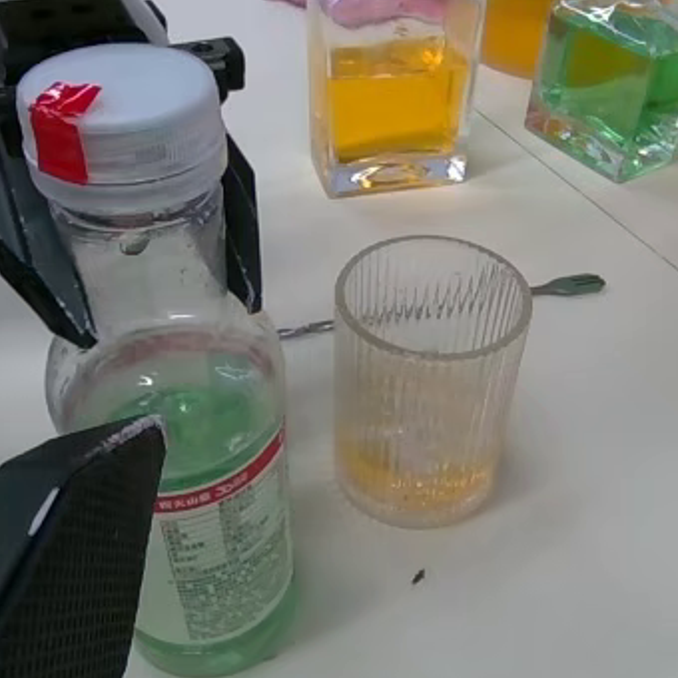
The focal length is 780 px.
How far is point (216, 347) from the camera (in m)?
0.190
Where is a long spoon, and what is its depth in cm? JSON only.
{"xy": [575, 286], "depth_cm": 42.6}
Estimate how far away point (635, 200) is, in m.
0.494
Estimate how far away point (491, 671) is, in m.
0.272
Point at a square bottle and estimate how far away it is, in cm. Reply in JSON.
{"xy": [391, 88], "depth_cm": 44.6}
